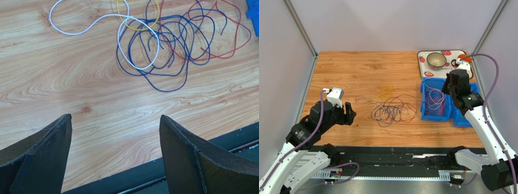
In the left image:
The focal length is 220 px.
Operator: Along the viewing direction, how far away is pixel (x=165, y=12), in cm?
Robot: I'd estimate 41.4 cm.
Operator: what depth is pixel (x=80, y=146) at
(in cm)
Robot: I'd say 35.2 cm.
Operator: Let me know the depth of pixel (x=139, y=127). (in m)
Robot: Estimated at 0.379 m.
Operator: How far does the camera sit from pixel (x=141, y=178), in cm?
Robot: The camera is 37.5 cm from pixel (x=141, y=178).
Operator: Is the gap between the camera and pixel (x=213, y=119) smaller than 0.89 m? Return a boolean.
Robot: True
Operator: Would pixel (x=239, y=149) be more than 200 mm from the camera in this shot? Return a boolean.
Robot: True
